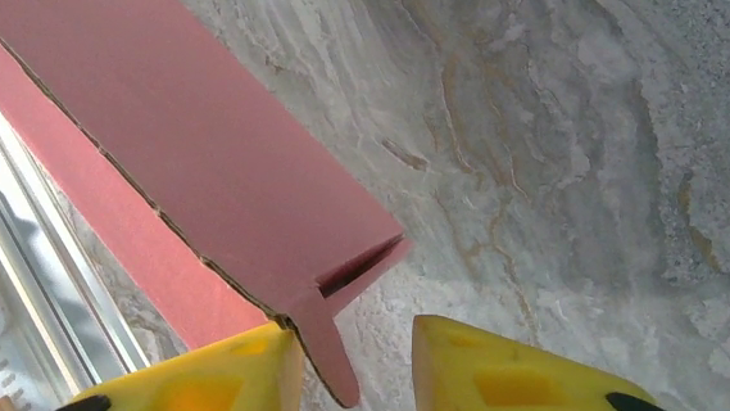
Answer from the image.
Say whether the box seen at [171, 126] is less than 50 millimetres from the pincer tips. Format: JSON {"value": false}
